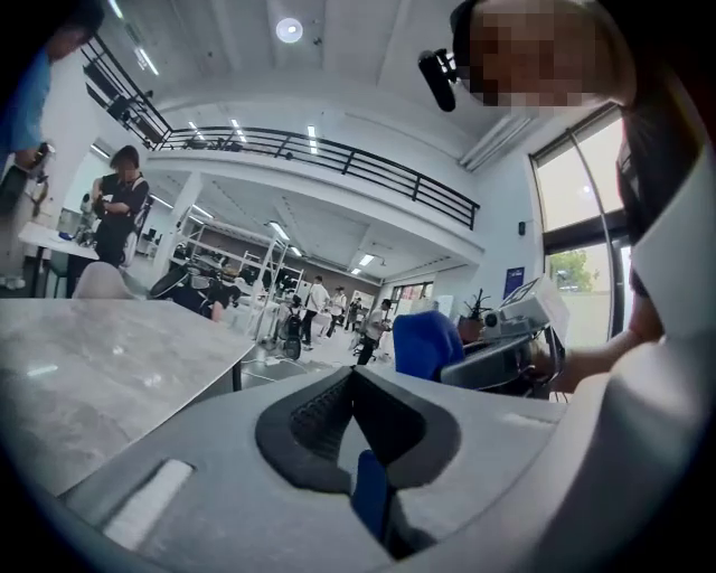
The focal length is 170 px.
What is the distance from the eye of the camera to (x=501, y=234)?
7.243 feet

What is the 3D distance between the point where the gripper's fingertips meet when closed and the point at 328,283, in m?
5.49

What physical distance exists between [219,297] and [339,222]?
282.7cm

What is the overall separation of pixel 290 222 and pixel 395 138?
3.19 metres

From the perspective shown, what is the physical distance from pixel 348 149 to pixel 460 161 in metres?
2.56

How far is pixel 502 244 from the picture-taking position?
85.00 inches

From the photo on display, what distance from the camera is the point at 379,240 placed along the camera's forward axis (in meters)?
3.87

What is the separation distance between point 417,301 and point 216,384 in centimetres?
364.7

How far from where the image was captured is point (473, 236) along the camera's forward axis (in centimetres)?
253.2

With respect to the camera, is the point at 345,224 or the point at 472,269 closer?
the point at 472,269

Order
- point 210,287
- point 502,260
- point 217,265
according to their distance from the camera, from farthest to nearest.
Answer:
point 217,265 → point 502,260 → point 210,287

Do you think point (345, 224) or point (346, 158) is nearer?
point (346, 158)

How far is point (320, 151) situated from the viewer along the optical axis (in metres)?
2.62

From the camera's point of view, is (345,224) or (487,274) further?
(345,224)

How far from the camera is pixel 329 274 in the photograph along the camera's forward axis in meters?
5.57

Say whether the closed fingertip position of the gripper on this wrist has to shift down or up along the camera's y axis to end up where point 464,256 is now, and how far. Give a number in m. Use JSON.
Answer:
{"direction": "up", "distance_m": 0.515}

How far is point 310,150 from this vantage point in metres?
2.61

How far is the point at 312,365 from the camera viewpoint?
2.62 meters

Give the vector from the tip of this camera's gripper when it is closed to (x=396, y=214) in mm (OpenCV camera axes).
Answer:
(644, -1123, 2338)

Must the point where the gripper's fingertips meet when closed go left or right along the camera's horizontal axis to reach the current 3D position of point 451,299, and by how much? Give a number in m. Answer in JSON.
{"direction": "right", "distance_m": 1.672}

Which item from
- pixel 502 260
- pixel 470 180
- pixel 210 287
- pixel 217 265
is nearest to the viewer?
pixel 210 287

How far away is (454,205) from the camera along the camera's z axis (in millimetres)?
2875

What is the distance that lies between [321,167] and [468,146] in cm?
331.8

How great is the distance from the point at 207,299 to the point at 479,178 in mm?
5308

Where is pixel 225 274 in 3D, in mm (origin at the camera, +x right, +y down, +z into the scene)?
(-2019, -140, 2277)

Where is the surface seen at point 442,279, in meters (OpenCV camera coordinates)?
(2.051, -0.103, 3.659)

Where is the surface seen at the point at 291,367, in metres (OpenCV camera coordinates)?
(-0.830, 1.115, 2.027)
